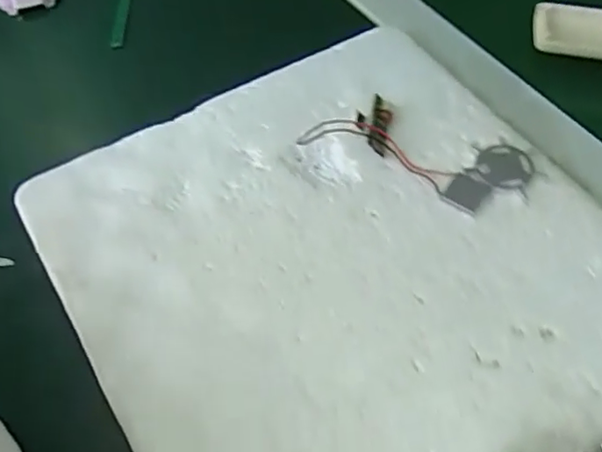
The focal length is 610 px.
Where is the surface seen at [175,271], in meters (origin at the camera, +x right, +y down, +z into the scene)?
(-0.059, 0.022, 0.303)

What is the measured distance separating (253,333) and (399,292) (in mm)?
70

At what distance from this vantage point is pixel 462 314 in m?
0.277

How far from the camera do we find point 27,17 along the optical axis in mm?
439

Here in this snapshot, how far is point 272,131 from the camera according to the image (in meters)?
0.345

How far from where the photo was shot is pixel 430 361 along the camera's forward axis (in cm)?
26.4

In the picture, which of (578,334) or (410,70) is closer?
(578,334)

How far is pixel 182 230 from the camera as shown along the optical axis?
1.034 ft

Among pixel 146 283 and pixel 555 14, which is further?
pixel 555 14

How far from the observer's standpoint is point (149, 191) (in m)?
0.328

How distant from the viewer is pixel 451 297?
0.929ft

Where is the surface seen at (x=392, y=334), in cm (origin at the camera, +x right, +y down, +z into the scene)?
(4.2, 4.9, 27.3)

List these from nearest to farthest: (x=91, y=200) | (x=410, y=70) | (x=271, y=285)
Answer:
1. (x=271, y=285)
2. (x=91, y=200)
3. (x=410, y=70)

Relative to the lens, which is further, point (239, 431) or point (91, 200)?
point (91, 200)

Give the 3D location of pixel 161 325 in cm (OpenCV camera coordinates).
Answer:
(-6.2, 4.5, 28.9)

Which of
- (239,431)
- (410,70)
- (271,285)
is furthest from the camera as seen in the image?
(410,70)

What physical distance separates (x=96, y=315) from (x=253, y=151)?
0.114 m

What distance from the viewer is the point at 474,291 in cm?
28.4

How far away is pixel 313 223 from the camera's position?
313mm

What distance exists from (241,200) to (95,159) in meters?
0.085

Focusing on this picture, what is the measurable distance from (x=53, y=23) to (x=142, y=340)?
10.74 inches

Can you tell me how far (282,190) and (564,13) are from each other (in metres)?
0.226

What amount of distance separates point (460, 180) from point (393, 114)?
5.6cm
